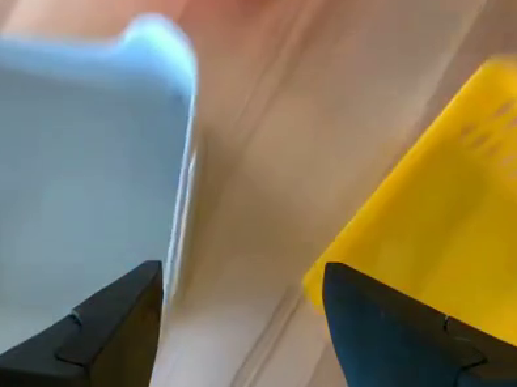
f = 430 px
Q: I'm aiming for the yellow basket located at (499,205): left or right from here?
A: Right
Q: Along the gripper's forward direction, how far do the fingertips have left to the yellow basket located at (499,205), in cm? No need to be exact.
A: 10cm
